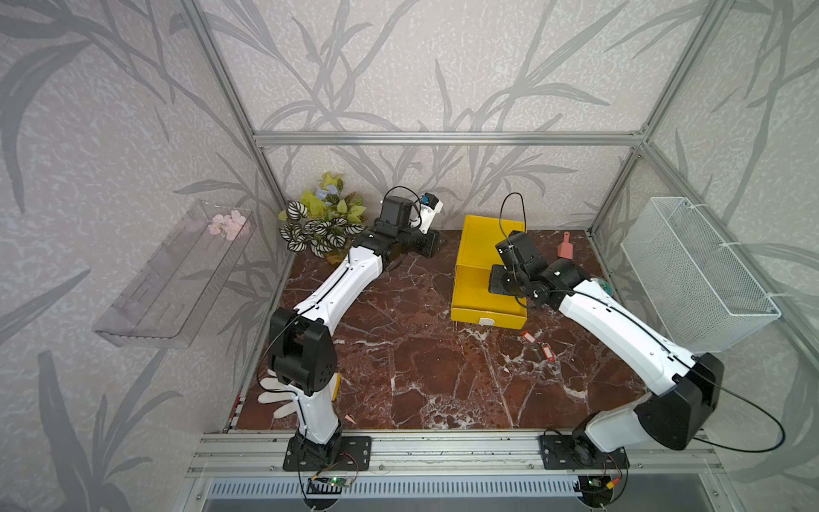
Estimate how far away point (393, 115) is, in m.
0.93
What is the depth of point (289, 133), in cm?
95.7
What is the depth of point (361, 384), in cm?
85.8
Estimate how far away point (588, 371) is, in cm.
88.2
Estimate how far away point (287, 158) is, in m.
1.03
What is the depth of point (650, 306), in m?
0.79
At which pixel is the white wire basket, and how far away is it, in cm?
(726, 306), 58.9 cm
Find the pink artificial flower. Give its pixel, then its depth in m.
(230, 225), 0.782 m
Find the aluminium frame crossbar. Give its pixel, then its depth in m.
(261, 140), 0.952 m
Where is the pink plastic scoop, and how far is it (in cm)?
(565, 249), 115.1 cm
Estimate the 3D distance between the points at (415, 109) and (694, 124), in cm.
73.8
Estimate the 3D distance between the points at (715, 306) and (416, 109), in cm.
85.5
